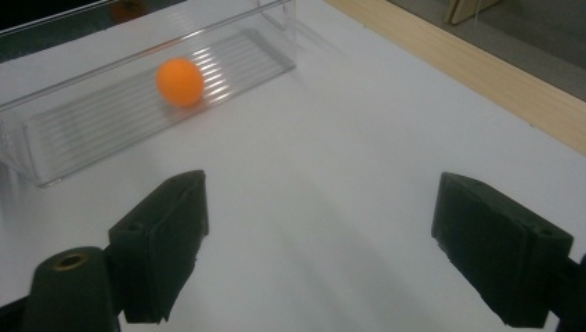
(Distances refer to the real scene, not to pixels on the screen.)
The point at <191, 83> and the point at <564, 17> are 1961 mm apart.
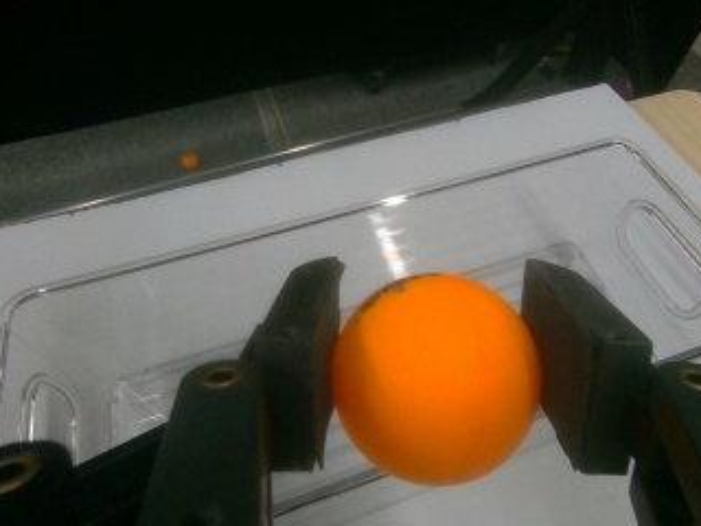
The point at <502, 505> and the point at <480, 213> are 153 mm apart.
